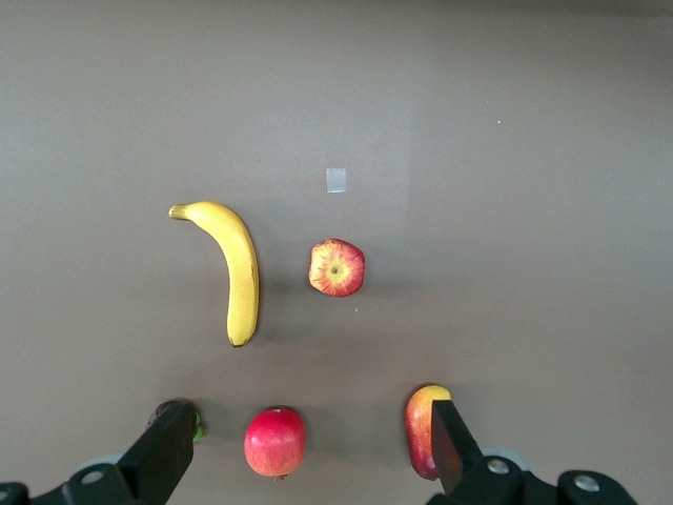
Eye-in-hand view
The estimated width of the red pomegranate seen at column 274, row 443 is 8 centimeters.
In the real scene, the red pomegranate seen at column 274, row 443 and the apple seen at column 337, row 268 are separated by 22 centimeters, point to point.
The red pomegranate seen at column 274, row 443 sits 48 centimeters from the camera.
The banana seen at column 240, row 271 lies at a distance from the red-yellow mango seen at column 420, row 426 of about 29 centimeters.
